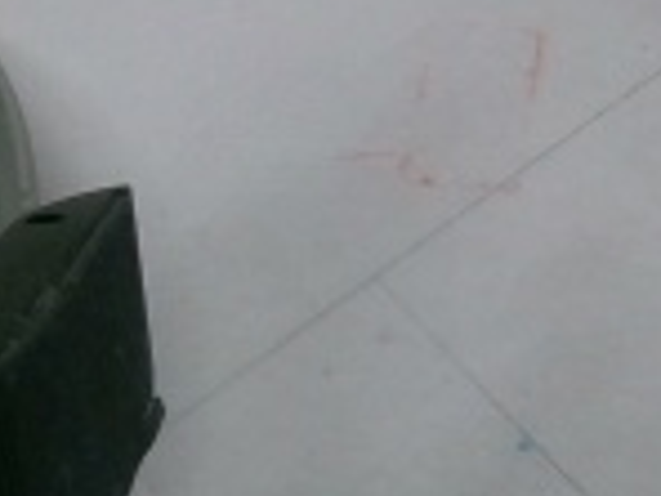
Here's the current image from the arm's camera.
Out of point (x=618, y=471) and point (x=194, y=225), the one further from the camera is point (x=194, y=225).
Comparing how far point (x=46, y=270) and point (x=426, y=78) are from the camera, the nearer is point (x=46, y=270).
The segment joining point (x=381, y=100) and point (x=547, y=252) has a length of 5.0 cm.
